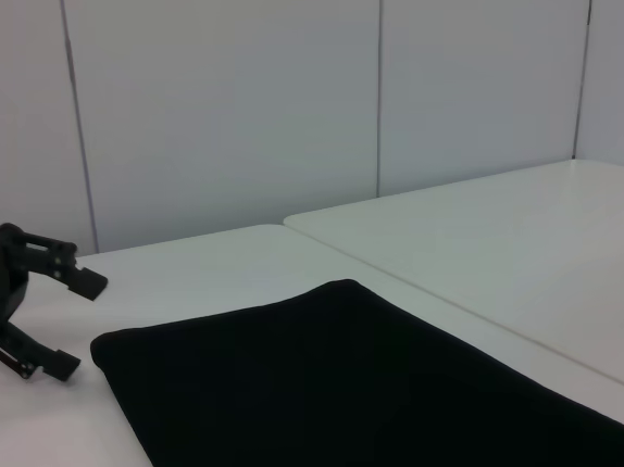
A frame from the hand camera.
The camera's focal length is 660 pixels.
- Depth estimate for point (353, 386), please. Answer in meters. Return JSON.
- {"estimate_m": 0.44}
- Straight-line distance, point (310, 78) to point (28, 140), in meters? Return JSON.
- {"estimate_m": 0.35}
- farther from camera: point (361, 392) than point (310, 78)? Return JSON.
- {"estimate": false}
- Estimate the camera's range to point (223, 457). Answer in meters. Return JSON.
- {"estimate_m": 0.37}
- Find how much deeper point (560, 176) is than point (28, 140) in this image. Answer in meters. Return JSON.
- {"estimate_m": 0.29}
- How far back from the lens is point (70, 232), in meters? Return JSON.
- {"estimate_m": 0.78}
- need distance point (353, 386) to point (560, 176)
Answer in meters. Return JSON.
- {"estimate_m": 0.70}
